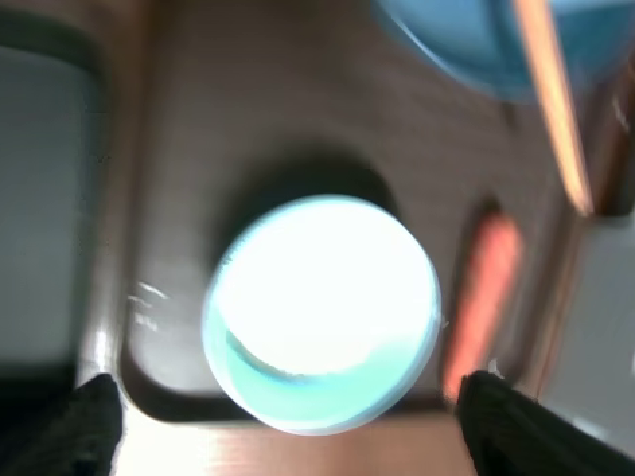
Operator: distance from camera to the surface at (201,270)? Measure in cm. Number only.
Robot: 23.5
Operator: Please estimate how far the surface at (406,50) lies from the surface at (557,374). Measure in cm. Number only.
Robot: 27.6
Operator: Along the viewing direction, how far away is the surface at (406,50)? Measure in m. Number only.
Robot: 0.254
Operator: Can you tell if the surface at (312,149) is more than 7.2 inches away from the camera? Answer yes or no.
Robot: yes
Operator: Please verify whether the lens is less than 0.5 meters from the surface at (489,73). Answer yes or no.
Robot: yes
